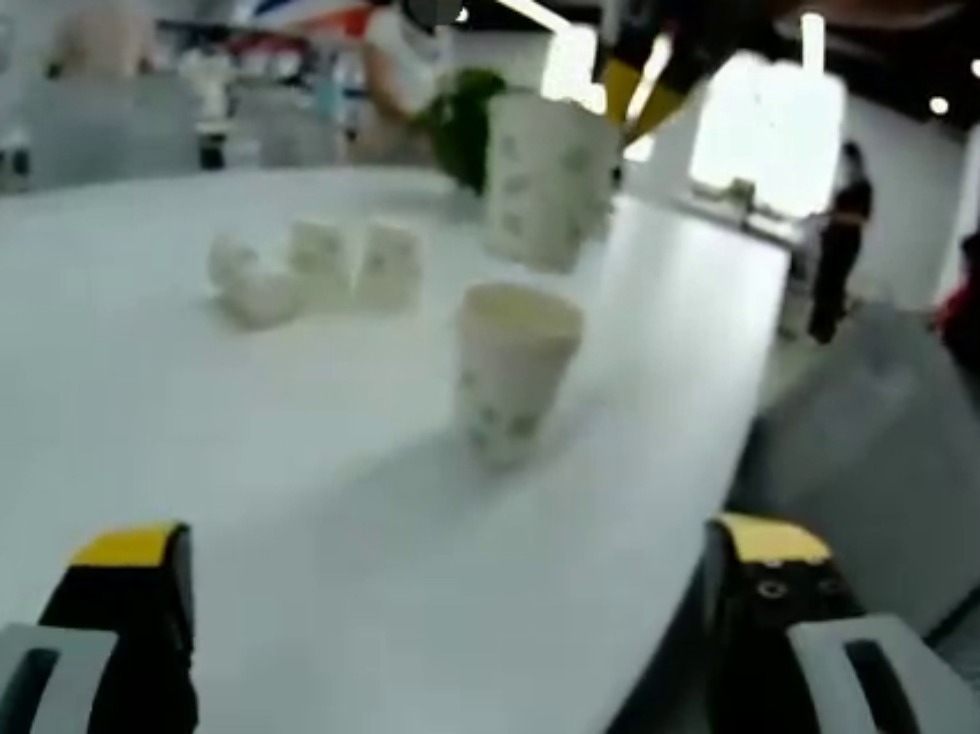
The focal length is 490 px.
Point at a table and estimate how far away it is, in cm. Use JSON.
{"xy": [65, 422], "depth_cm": 24.0}
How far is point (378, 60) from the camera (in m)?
1.536
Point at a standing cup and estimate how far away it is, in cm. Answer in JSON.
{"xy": [516, 367], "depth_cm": 24.8}
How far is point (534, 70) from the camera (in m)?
5.266
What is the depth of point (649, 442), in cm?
32.7
